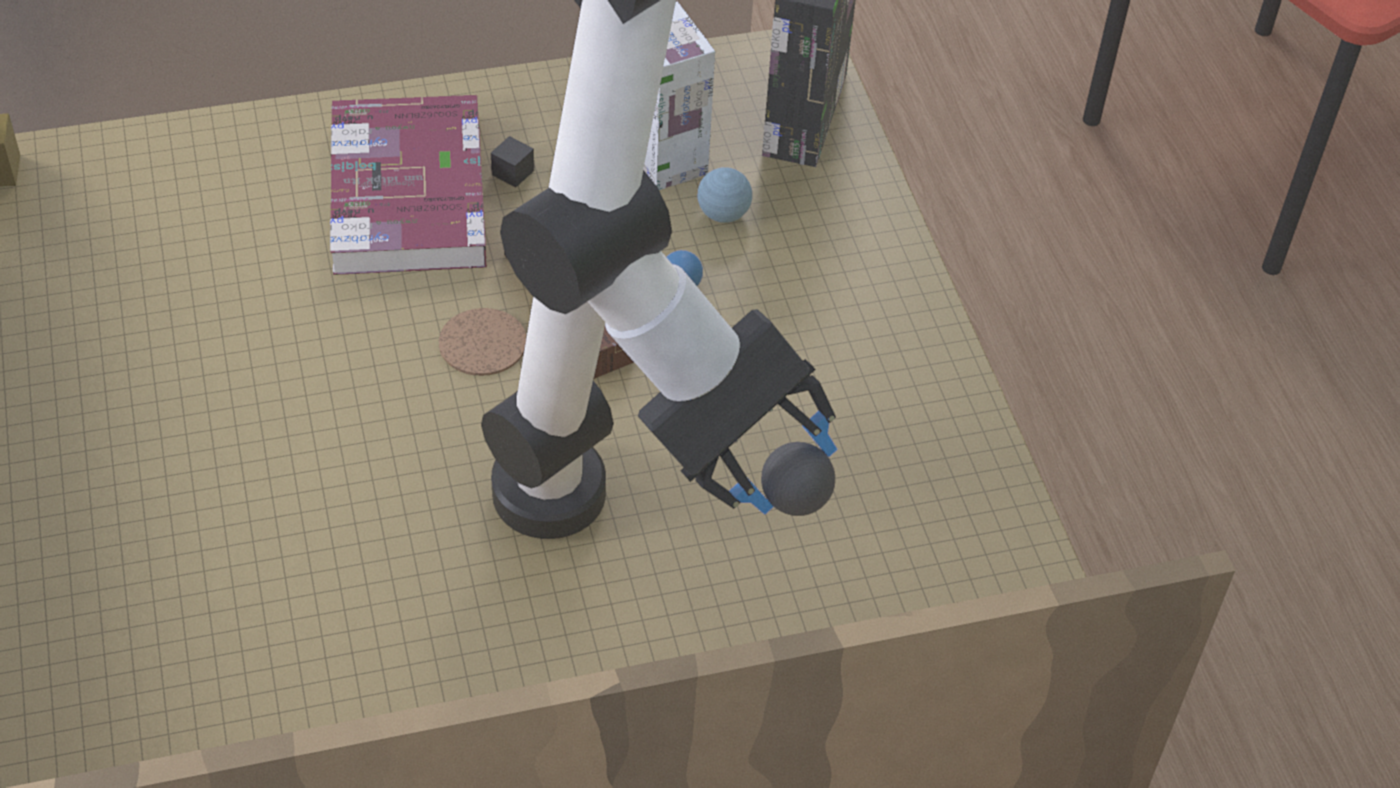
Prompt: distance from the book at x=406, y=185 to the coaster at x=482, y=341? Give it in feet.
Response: roughly 0.7 feet

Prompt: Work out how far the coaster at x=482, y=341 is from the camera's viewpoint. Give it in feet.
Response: roughly 6.8 feet

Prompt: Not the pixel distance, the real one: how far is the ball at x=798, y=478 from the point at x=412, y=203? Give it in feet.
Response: roughly 2.4 feet

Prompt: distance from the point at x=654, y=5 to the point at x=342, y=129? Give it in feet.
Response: roughly 3.0 feet

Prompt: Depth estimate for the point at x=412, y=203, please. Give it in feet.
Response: roughly 7.0 feet

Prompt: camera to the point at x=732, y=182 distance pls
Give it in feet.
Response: roughly 7.1 feet

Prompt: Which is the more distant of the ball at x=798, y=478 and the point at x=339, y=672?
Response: the point at x=339, y=672

